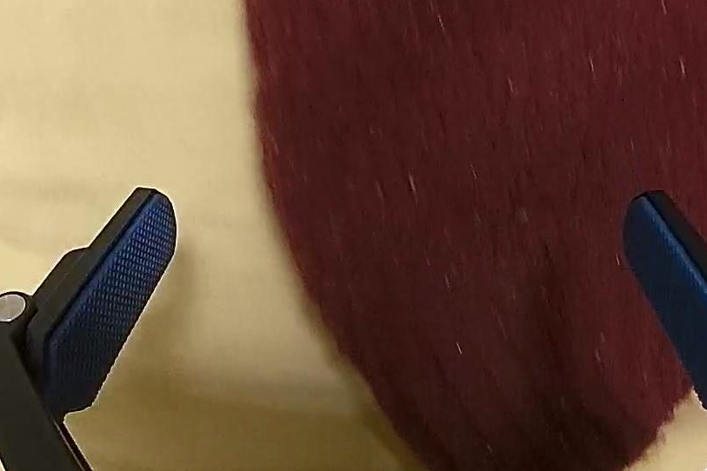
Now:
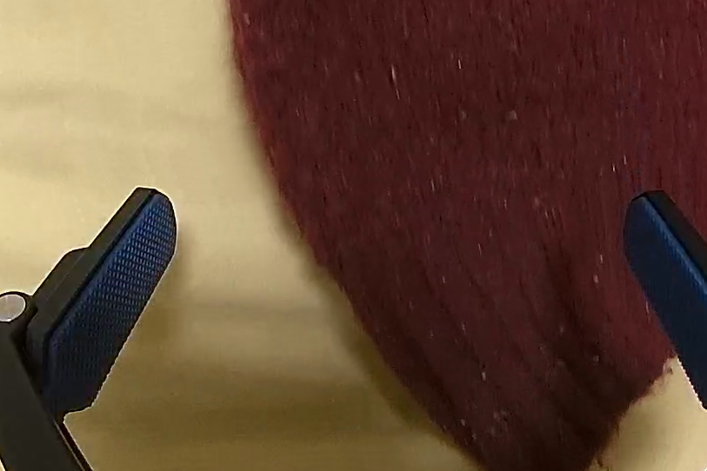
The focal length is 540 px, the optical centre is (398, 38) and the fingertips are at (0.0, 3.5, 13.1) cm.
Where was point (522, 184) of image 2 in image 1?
[530, 277]
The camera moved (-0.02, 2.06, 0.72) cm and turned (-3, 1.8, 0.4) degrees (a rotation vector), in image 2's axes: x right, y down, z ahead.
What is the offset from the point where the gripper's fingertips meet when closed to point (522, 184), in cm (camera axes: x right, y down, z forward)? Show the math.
Same point in image 1: (530, 277)
Lens distortion: too large to triangulate
Depth by eye ≈ 12.1 cm
Right of the camera ≈ 2.9 cm
Down from the camera ≈ 3.4 cm
Offset = (right, down, depth) − fingertips = (2.9, 3.4, 12.1) − (0.0, 3.5, 13.1) = (2.9, -0.1, -1.0) cm
Would the fingertips close on that exact spot? maybe
